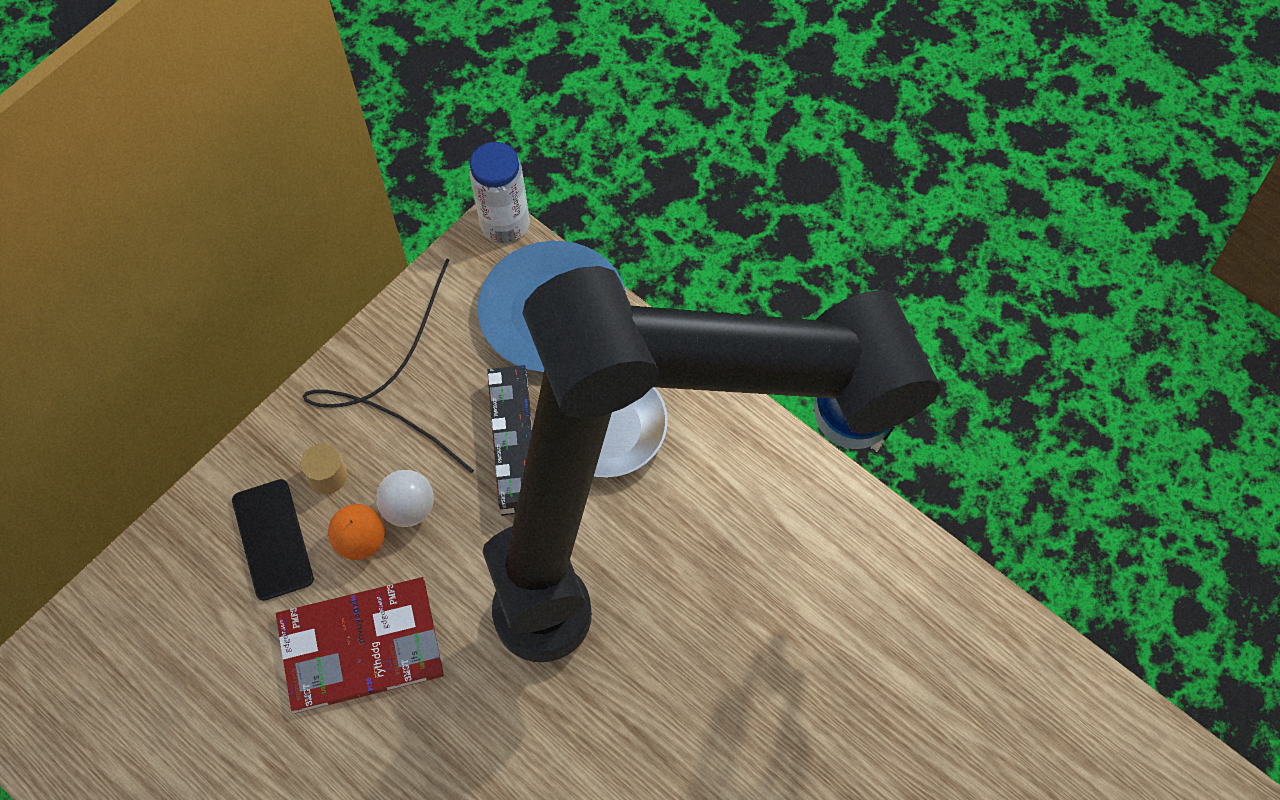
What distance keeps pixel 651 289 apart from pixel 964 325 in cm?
55.1

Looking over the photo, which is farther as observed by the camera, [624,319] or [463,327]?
[463,327]

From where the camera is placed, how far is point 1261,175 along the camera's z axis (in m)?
2.948

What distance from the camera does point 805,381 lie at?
138.9 centimetres

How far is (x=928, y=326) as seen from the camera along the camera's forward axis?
282.9 cm

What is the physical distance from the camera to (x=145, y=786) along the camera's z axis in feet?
6.027

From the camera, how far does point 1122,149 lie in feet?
9.771

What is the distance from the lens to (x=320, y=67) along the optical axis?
2.211m

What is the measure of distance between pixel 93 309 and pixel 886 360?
1.205 meters

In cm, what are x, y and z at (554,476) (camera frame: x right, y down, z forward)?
(-7.9, 7.1, 150.2)

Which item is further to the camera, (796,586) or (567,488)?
(796,586)

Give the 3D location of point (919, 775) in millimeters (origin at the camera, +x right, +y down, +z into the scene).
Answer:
(314, 422, 1824)

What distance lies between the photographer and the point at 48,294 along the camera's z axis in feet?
6.740

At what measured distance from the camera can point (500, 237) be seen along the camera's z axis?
2.117 metres

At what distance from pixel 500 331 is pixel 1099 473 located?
3.797ft

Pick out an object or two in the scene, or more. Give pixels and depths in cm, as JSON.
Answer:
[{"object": "phone", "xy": [272, 540], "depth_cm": 195.3}, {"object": "box", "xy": [509, 431], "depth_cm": 197.6}]

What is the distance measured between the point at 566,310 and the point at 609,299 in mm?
37

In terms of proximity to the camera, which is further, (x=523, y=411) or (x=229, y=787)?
(x=523, y=411)
